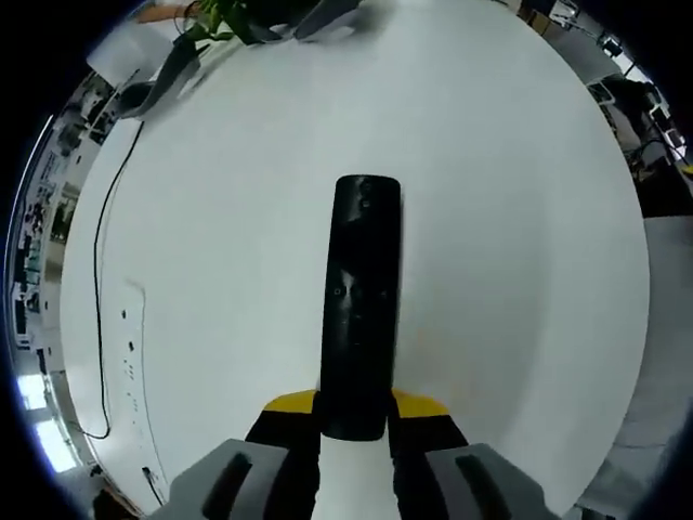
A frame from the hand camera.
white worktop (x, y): (520, 216)
